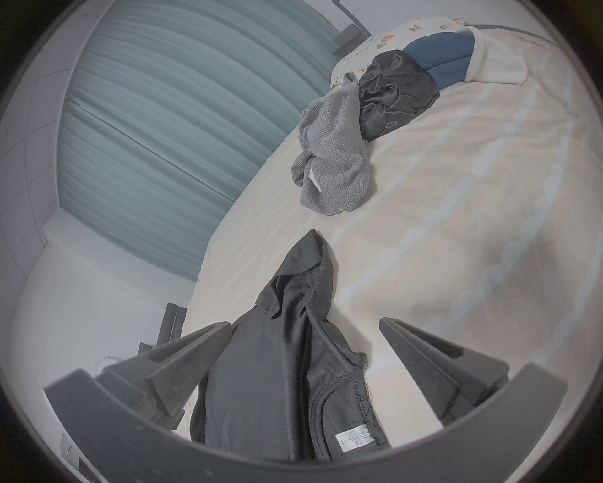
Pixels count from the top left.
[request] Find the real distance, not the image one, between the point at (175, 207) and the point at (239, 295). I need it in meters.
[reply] 1.635 m
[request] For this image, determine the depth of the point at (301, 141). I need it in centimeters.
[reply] 27.3 cm
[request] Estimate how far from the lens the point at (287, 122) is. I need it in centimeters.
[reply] 110.5 cm
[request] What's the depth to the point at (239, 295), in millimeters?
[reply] 365 mm
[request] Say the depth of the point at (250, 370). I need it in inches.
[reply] 8.5 in
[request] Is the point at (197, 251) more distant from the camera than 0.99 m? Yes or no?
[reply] yes
